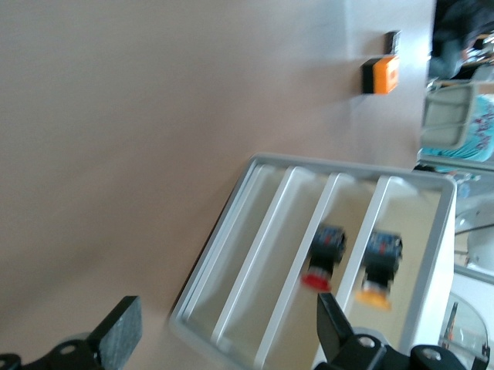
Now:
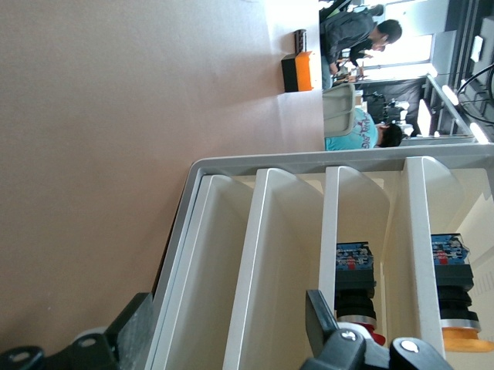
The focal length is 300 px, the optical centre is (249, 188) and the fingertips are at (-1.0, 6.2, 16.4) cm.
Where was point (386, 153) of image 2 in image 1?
[372, 170]
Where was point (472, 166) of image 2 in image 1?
[431, 189]
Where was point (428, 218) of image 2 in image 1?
[373, 222]
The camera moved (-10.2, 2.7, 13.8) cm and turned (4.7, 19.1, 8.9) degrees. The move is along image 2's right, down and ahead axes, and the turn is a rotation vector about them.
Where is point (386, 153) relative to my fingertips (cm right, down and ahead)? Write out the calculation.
In image 1: (372, 170)
Lens distortion: small
Corrected for the turn = (372, 170) rotated by (-4.7, -19.1, -8.9) degrees = (264, 185)
Parallax in x = 264 − 386 = -122 px
Pixels from centre = 264 − 249 = 15 px
Depth = (focal length × move right − pixels from centre × move ahead) ÷ parallax = (300 × (-10.2) − 15 × 13.8) ÷ (-122) = (-3060 − 207) ÷ (-122) = -3267 ÷ (-122) = 26.8 cm
Right of the camera = (x − centre x) × depth ÷ focal length = (386 − 249) × 26.8 ÷ 300 = 12.2 cm
Down from the camera = (y − centre y) × depth ÷ focal length = (153 − 188) × 26.8 ÷ 300 = -3.1 cm
From the fingertips = (right, down, depth) − fingertips = (12.2, -3.1, 26.8) − (-1.0, 6.2, 16.4) = (13.2, -9.3, 10.4) cm
Between the fingers? no
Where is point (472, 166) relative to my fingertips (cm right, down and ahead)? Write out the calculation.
In image 1: (431, 189)
Lens distortion: small
Corrected for the turn = (431, 189) rotated by (-4.7, -19.1, -8.9) degrees = (314, 195)
Parallax in x = 314 − 472 = -158 px
Pixels from centre = 314 − 249 = 65 px
Depth = (focal length × move right − pixels from centre × move ahead) ÷ parallax = (300 × (-10.2) − 65 × 13.8) ÷ (-158) = (-3060 − 897) ÷ (-158) = -3957 ÷ (-158) = 25.0 cm
Right of the camera ≈ 18.8 cm
Down from the camera ≈ -1.8 cm
From the fingertips = (right, down, depth) − fingertips = (18.8, -1.8, 25.0) − (-1.0, 6.2, 16.4) = (19.8, -8.0, 8.6) cm
Between the fingers? no
